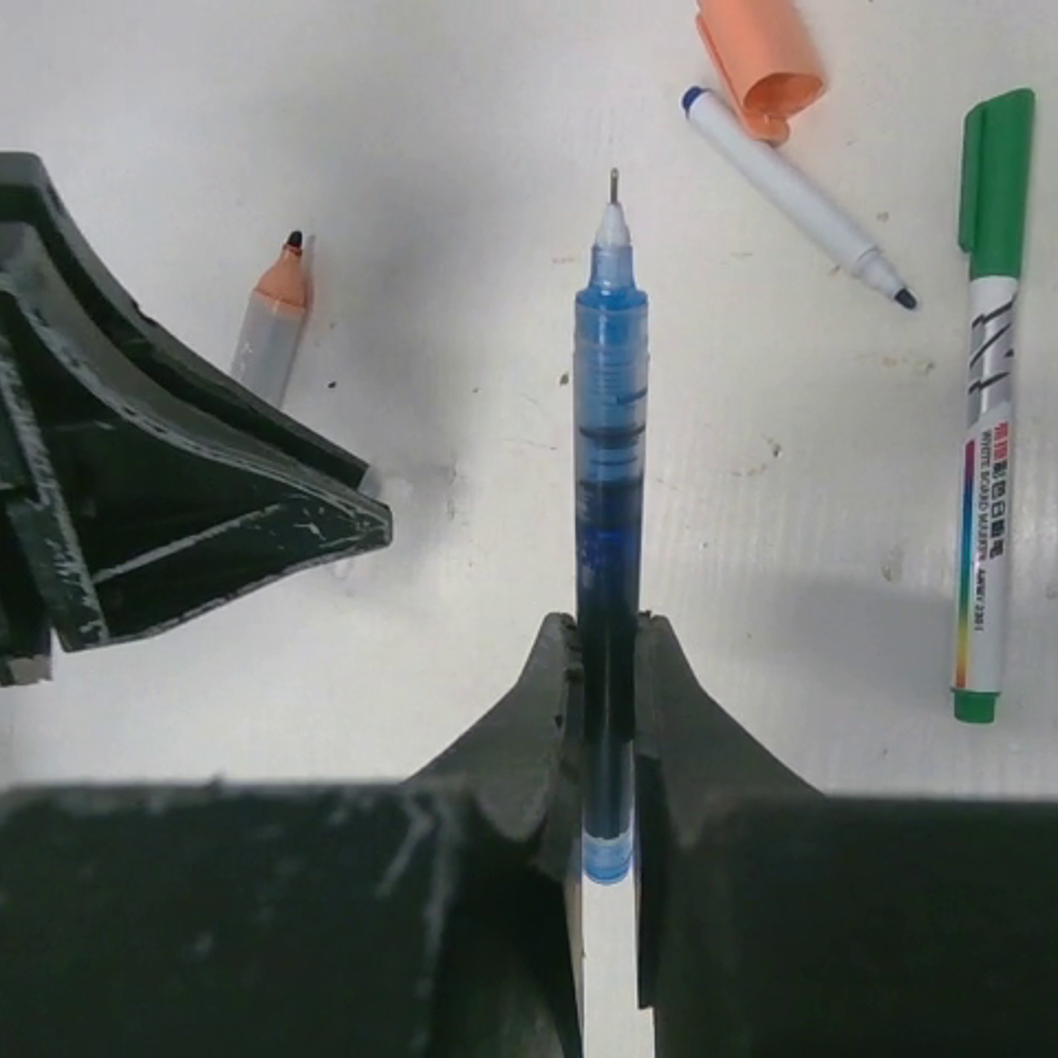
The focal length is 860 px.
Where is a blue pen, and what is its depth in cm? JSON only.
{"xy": [611, 307], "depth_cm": 10.3}
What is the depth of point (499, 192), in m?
0.275
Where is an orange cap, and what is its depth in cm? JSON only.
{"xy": [759, 42], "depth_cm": 20.7}
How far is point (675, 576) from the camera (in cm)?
24.1
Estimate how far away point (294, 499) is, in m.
0.227
